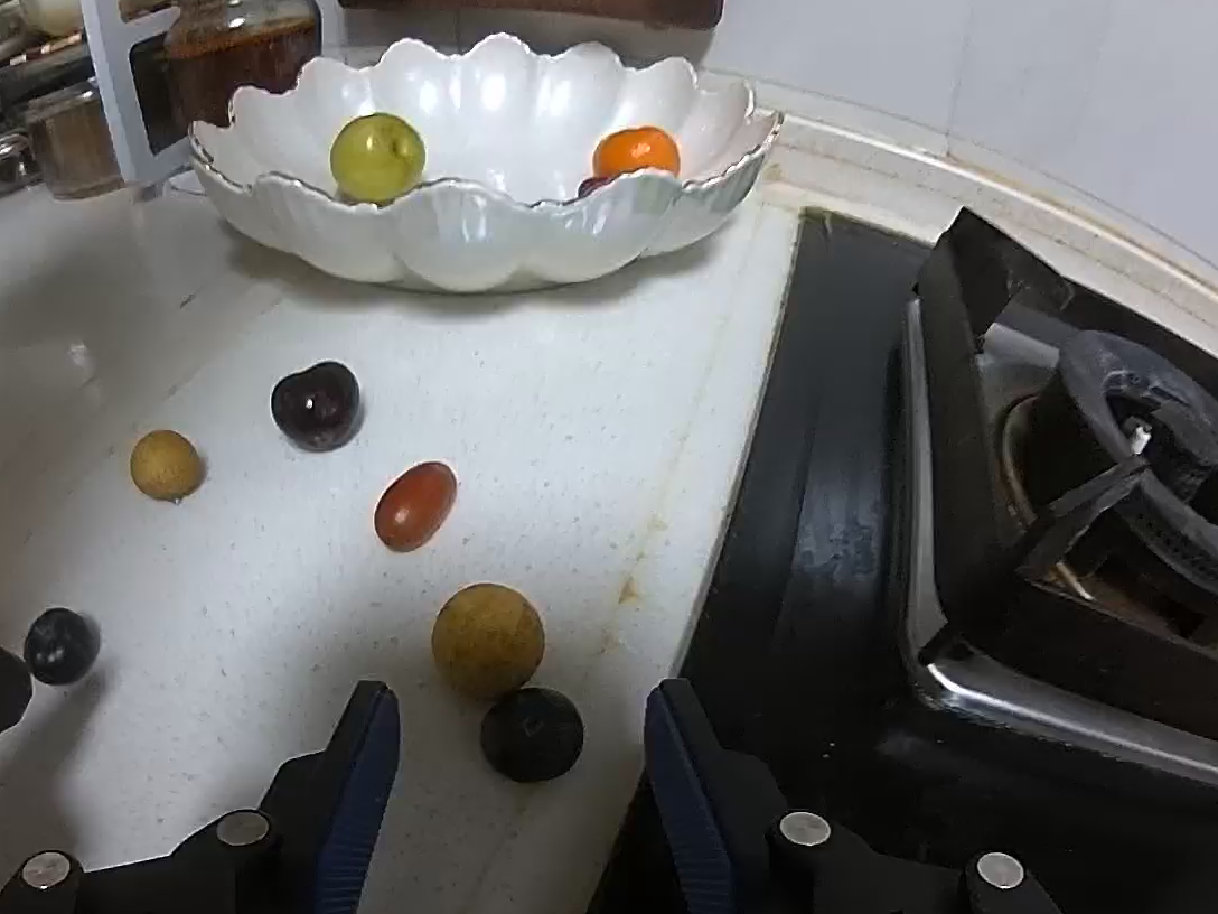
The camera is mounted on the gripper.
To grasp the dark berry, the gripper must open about 23 mm.
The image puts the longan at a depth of 150 mm.
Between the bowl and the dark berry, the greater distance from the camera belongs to the bowl.
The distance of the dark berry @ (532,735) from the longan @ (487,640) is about 23 mm.
